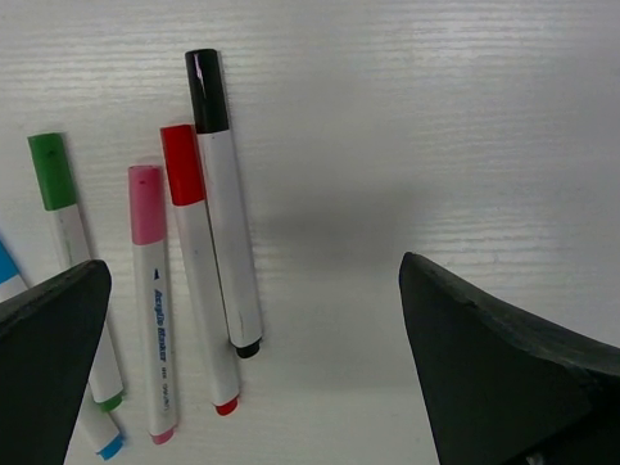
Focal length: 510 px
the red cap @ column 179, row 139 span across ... 13 mm.
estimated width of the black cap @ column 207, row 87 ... 12 mm.
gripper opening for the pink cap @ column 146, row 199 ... 13 mm.
